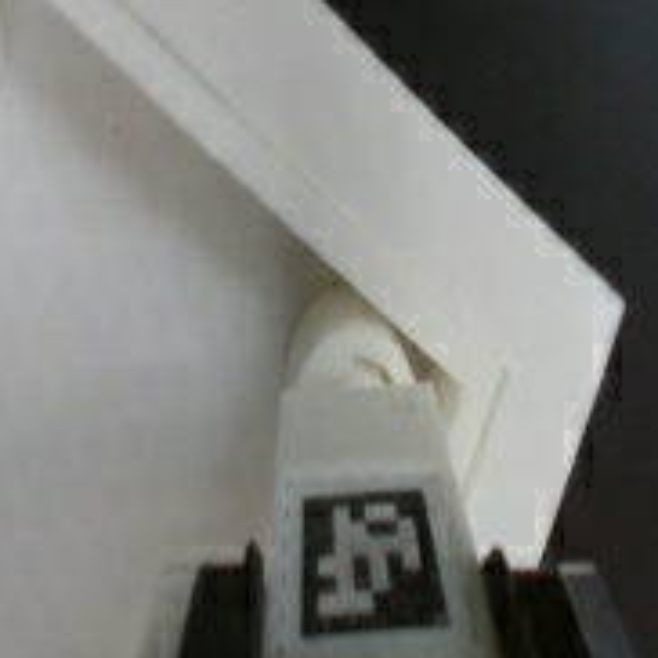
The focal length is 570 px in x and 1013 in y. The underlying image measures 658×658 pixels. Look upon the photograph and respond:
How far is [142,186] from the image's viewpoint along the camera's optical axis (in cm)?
14.6

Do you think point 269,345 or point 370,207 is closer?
point 370,207

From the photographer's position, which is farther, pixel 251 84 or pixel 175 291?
pixel 175 291

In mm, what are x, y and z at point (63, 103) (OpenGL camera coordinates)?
(-66, 31, -142)

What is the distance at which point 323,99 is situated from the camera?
0.390 ft

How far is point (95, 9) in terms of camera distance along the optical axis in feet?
0.375

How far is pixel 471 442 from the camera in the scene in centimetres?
13.0

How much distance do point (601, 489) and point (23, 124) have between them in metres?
0.166

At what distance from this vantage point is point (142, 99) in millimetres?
143

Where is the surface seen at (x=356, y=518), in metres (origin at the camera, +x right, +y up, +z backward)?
(0.004, -0.016, -0.086)

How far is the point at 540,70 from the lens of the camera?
14.9cm

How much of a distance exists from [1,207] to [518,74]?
0.439ft

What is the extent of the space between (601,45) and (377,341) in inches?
3.06

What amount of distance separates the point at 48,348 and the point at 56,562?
34 millimetres

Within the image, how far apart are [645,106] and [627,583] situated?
7.8cm

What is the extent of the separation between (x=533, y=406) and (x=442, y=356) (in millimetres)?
22

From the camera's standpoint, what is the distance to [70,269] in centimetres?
14.8

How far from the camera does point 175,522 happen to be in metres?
0.158

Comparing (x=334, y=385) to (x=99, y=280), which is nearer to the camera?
(x=334, y=385)

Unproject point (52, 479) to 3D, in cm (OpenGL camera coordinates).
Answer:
(-7.4, -2.2, -15.5)

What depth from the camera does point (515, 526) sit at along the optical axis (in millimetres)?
133
